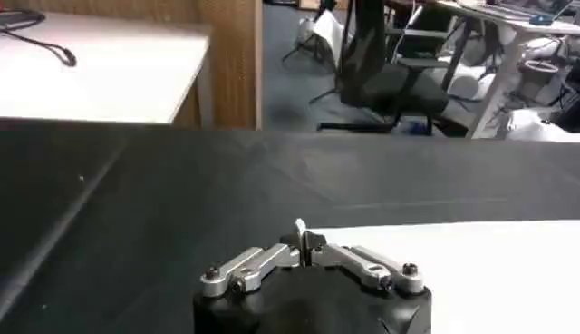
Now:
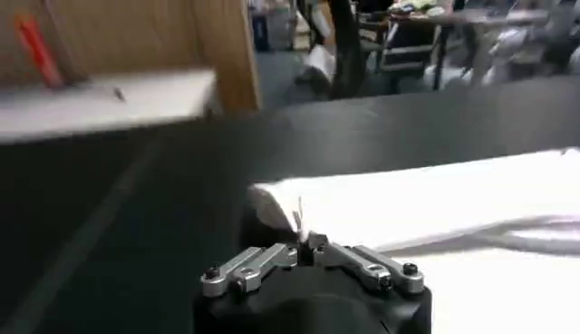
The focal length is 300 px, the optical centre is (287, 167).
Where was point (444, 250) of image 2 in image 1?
out of view
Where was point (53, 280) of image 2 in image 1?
out of view
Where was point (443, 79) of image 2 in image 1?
[453, 74]
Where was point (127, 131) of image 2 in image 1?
[64, 135]
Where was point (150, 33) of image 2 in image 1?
out of view
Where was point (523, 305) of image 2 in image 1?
out of view
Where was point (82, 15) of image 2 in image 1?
out of view
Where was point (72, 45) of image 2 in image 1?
out of view
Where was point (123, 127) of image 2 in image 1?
[61, 125]
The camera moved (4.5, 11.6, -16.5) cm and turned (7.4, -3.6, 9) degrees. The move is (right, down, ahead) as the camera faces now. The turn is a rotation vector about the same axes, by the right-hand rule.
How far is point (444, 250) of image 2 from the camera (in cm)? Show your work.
Same point in image 1: out of view, so can't triangulate
Estimated depth ≈ 23.5 cm
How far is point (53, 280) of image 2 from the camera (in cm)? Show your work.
Same point in image 1: out of view, so can't triangulate
Estimated depth ≈ 25.2 cm
